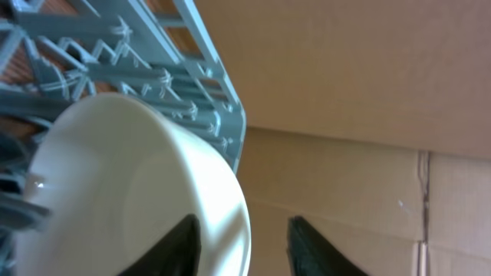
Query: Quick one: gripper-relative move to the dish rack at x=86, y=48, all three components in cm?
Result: 13.3 cm to the left, then 5.2 cm up, then 14.7 cm forward
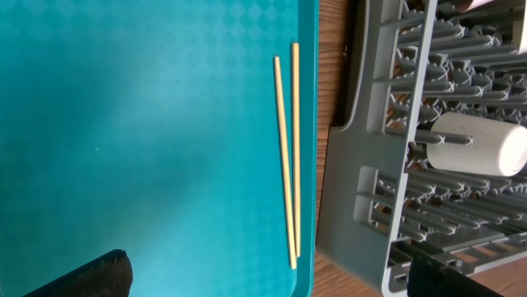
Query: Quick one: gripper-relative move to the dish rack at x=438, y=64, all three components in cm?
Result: 22.0 cm to the right, then 2.1 cm up, then 32.7 cm forward
